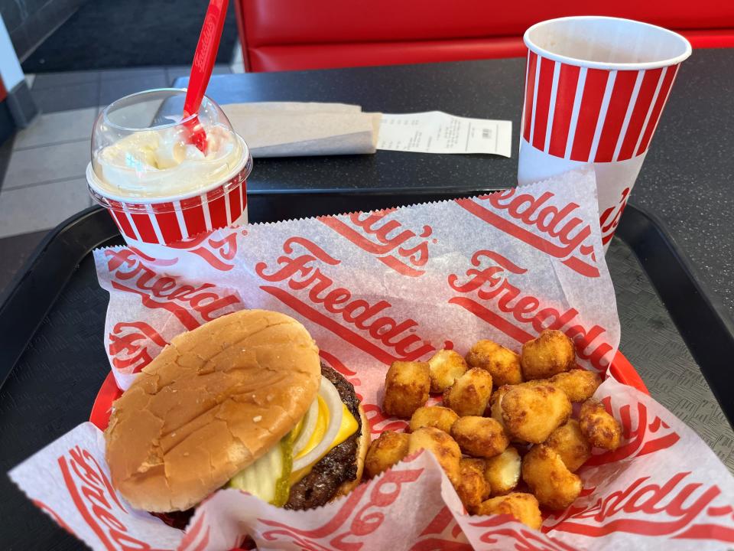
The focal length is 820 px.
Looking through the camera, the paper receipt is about 61.2cm away.
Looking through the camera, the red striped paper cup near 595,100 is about 38.6cm away.
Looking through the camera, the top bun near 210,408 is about 38.0cm away.
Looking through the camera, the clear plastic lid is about 42.8cm away.
